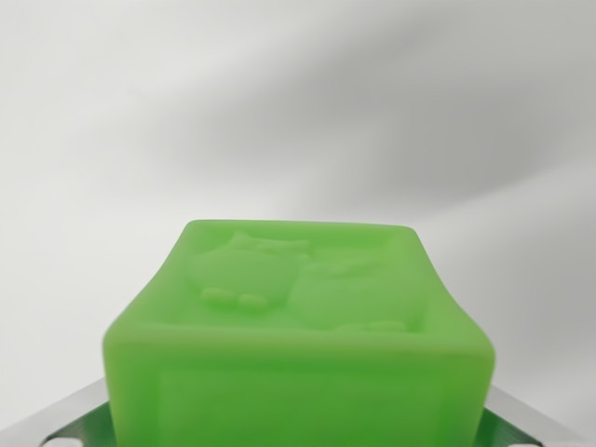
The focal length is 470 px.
Give the 3D distance separating the surface at [373, 81] and the surface at [512, 216]. In mm, please. Answer: 95 mm
Give the 3D distance separating the surface at [275, 281] and the surface at [440, 85]. In mm, please. Answer: 164 mm
Give the 3D distance separating the surface at [113, 145] and the surface at [510, 242]. In mm, please. Answer: 200 mm
Which has the lower depth value, the surface at [113, 145] or the surface at [275, 281]? Answer: The surface at [275, 281]
Compute the depth of the surface at [373, 81] in camera coordinates. In mm, please. Answer: 215 mm
Camera-to-surface at [510, 242] range, in mm? Answer: 237 mm
